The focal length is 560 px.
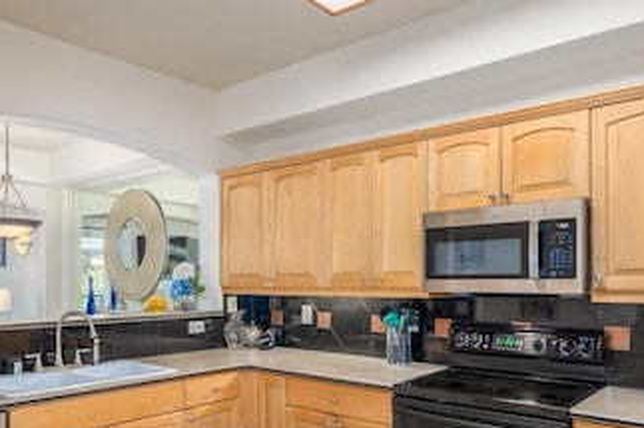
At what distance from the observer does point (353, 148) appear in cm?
319

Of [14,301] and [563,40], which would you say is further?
[14,301]

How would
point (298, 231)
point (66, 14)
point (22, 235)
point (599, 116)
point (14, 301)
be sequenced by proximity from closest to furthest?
point (599, 116)
point (66, 14)
point (298, 231)
point (22, 235)
point (14, 301)

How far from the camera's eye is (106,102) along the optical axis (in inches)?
131

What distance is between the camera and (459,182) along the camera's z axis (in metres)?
2.76

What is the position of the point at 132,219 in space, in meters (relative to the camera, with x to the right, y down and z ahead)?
(-1.62, 0.07, 4.78)

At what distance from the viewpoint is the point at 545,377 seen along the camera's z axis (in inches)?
102

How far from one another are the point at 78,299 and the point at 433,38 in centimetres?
495

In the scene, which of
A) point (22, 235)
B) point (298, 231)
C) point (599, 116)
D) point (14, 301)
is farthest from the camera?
point (14, 301)

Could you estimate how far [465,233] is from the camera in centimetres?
267

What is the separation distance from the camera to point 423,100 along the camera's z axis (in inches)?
127

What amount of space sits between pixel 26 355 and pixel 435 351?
2163mm

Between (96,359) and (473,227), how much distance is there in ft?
6.96

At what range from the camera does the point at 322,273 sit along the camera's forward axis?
326cm

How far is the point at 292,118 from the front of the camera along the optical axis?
3533 millimetres

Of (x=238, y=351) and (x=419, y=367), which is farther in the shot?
(x=238, y=351)

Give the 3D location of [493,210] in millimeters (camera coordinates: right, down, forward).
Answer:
(783, -5, 2584)

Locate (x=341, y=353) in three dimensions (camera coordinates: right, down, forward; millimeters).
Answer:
(125, 890, 3443)

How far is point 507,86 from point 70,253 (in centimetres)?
509

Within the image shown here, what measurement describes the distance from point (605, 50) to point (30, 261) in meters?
6.04

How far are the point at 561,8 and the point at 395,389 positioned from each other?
179cm

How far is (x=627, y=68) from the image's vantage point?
2.61 m

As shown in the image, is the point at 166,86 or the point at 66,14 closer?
the point at 66,14
